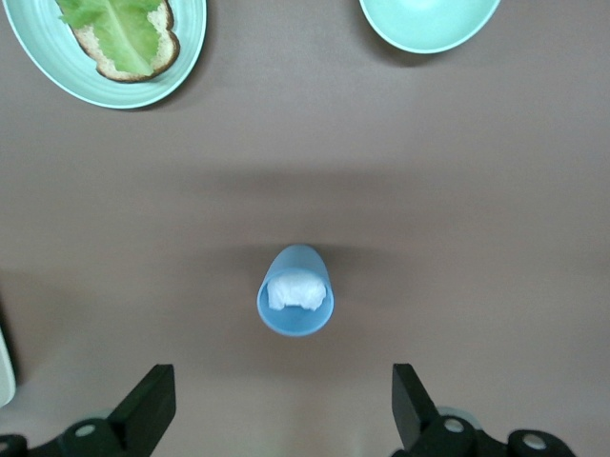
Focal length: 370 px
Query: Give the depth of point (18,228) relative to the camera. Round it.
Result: It's about 47 cm away.
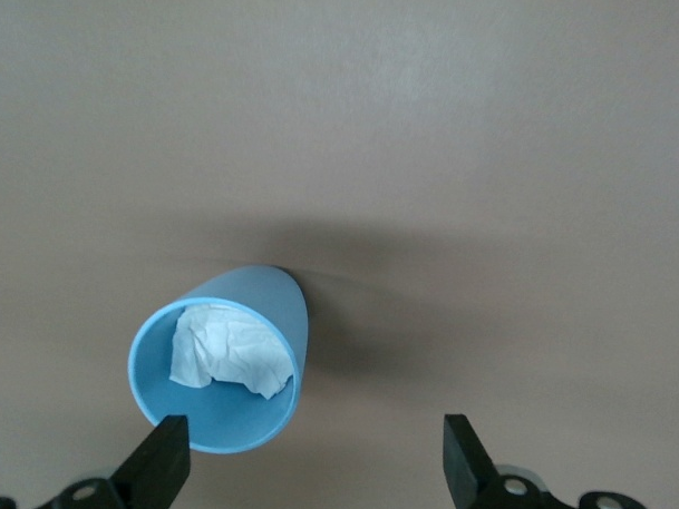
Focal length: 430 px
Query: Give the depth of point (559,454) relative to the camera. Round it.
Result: It's about 31 cm away.
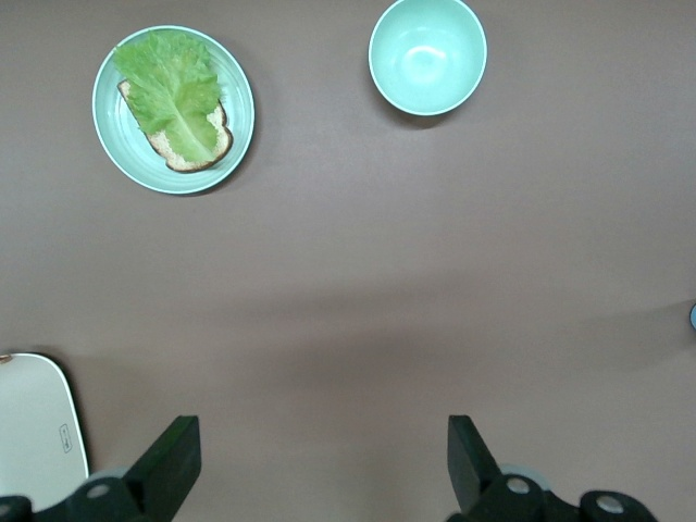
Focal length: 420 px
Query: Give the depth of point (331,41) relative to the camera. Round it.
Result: It's about 53 cm away.
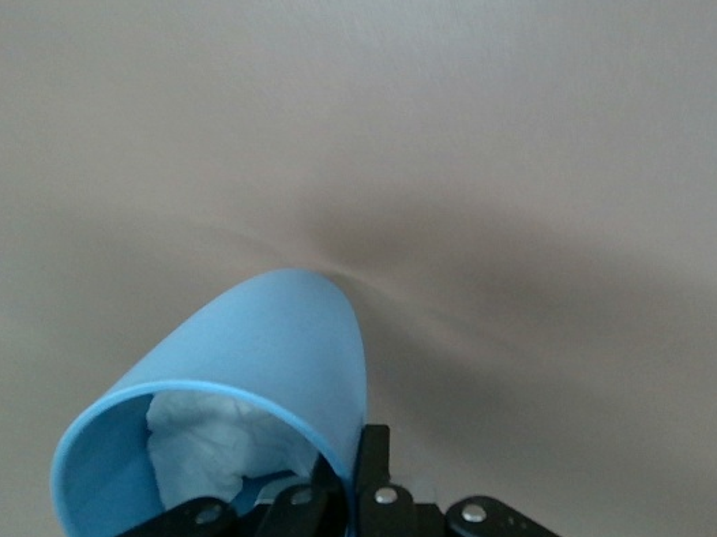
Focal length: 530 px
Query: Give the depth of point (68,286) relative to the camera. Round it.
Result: It's about 29 cm away.
